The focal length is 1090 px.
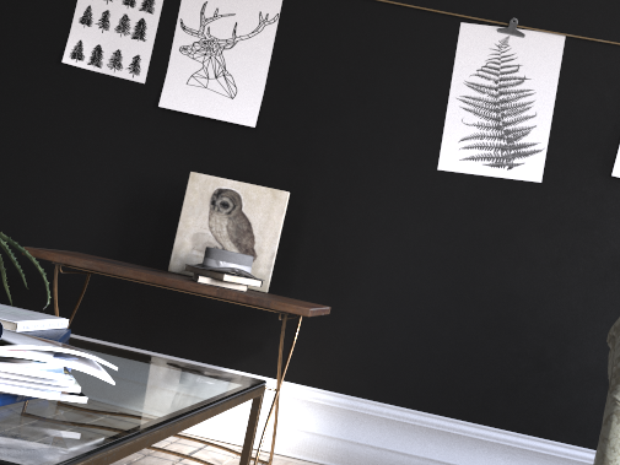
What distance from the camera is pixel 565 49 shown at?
15.8 feet

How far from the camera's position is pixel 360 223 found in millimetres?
4921

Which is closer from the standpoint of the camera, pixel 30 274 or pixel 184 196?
pixel 184 196

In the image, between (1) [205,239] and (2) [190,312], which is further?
(2) [190,312]

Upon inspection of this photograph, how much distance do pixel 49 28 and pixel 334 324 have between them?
188 centimetres

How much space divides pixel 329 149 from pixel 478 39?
816 millimetres

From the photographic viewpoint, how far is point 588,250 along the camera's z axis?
475 cm

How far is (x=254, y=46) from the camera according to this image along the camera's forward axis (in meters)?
5.03

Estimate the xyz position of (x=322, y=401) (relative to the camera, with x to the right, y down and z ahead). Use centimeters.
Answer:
(5, 77, 489)

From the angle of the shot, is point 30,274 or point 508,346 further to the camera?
point 30,274

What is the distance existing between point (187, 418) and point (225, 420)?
2891 millimetres

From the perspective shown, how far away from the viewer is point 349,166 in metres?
4.94

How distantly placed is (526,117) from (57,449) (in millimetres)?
3625

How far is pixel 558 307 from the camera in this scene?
4.76m

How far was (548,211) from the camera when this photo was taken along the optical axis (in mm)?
4790

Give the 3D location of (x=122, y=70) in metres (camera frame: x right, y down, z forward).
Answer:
(-0.85, -0.73, 5.13)

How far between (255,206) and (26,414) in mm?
2971

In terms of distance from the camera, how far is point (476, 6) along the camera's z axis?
4892 millimetres

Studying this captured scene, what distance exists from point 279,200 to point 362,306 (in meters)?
0.63

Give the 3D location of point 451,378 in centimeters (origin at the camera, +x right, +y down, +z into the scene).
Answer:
(63, 65, 482)

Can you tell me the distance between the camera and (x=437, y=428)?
479cm
